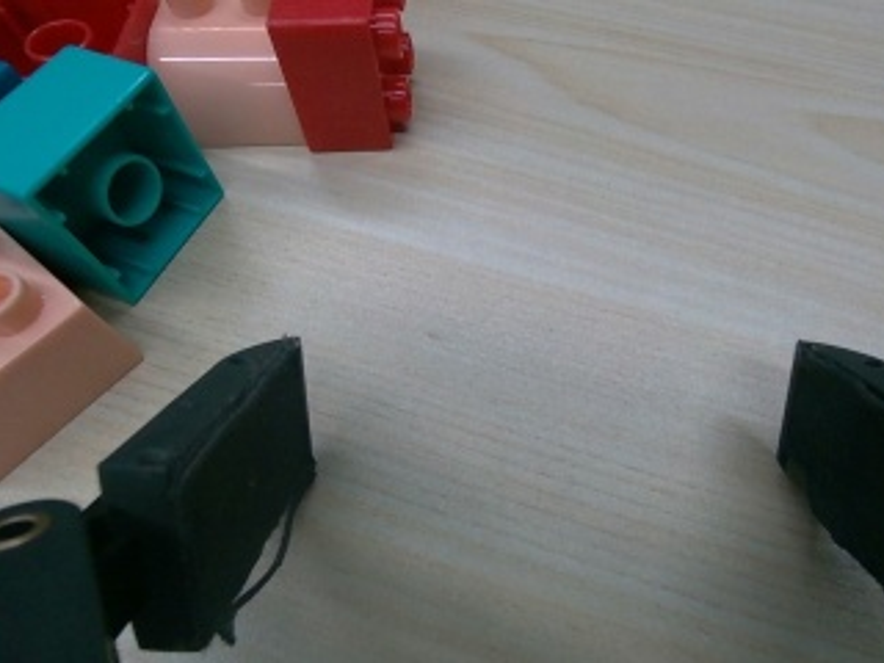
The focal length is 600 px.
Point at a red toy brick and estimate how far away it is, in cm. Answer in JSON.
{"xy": [341, 40], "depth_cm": 11.3}
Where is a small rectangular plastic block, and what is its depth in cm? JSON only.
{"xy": [78, 164], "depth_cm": 10.0}
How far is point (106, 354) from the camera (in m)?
0.105
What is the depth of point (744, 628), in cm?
9.0
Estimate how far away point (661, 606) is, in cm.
9.2
